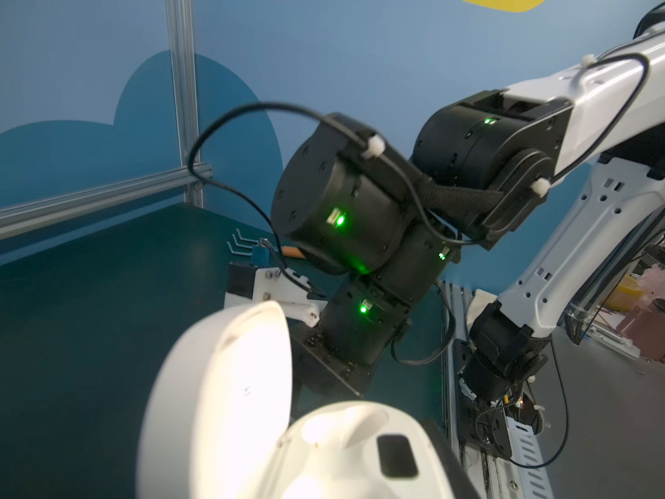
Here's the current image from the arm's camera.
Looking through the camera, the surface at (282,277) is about nine inches away.
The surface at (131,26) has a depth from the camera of twenty-three inches.
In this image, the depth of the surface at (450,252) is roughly seven inches.
